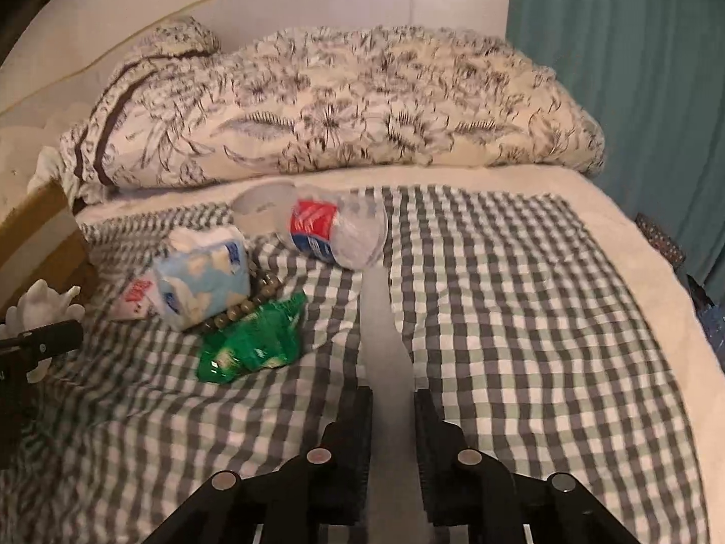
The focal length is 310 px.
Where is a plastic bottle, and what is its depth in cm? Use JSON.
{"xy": [341, 229], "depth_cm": 22.6}
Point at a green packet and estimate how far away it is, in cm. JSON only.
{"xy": [260, 340], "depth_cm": 19.1}
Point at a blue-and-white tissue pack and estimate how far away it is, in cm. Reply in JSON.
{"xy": [204, 281], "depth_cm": 19.5}
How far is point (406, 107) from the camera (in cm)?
38.6
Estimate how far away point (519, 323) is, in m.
0.219
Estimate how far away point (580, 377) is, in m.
0.187
